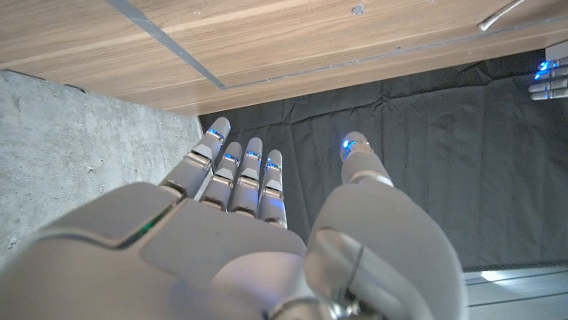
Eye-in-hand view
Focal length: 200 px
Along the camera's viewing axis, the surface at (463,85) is 79.0 cm out.
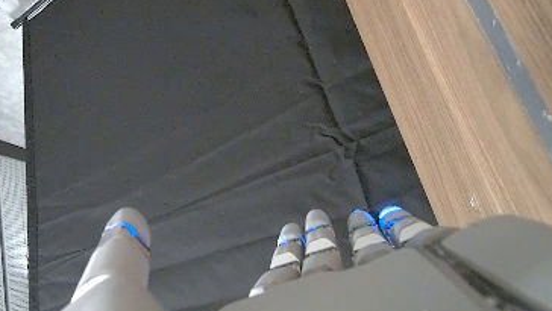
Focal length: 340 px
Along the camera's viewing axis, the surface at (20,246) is 145.3 cm out.
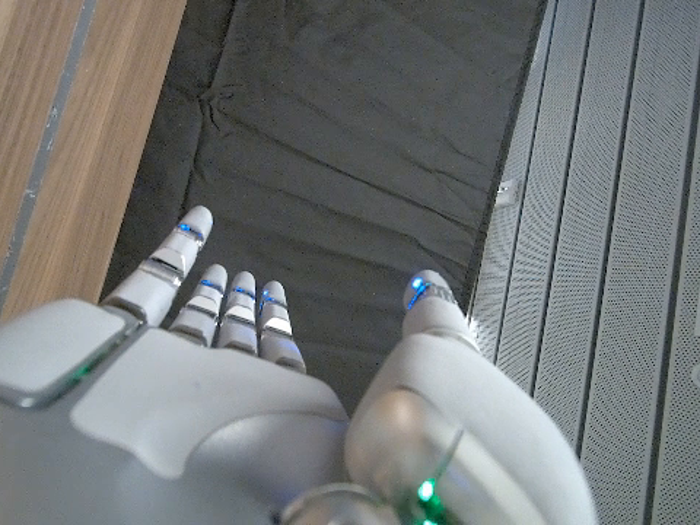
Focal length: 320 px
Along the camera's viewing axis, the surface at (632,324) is 129.0 cm out.
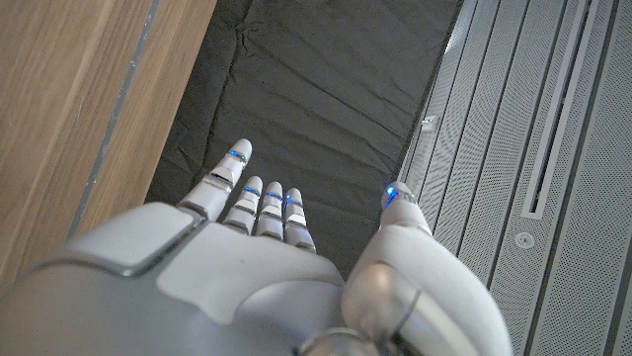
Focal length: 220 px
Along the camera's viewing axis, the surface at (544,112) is 117.7 cm out.
